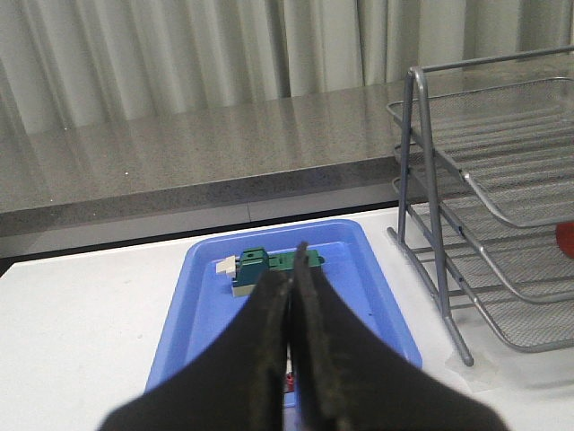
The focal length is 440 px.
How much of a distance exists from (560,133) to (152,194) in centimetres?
58.2

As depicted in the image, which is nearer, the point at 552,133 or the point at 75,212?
the point at 552,133

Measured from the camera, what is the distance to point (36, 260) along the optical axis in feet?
2.499

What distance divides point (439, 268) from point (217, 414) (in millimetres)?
444

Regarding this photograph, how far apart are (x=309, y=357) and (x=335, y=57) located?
1153 mm

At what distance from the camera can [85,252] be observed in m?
0.767

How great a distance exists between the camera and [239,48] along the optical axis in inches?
45.06

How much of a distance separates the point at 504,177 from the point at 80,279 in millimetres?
608

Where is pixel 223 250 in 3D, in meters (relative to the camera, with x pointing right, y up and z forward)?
(-0.098, -0.085, 0.672)

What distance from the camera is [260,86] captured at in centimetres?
118.4

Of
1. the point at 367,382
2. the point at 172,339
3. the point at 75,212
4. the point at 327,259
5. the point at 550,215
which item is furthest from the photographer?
the point at 75,212

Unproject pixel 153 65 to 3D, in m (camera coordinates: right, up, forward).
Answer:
(-0.346, 0.336, 1.141)

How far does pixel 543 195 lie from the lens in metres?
0.393

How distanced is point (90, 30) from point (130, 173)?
20.53 inches

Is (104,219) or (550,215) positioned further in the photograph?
(104,219)

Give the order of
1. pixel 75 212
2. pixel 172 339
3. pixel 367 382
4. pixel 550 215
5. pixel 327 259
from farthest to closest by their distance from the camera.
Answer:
pixel 75 212 > pixel 327 259 > pixel 172 339 > pixel 550 215 > pixel 367 382

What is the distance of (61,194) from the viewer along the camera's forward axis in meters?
0.763

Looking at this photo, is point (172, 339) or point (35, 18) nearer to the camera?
point (172, 339)

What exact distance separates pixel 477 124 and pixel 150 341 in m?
0.501

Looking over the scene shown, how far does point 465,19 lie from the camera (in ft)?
3.700

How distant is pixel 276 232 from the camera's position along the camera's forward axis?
0.672 m

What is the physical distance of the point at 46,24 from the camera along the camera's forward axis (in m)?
1.086

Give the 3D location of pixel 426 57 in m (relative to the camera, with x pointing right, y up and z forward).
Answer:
(0.380, 0.379, 1.213)
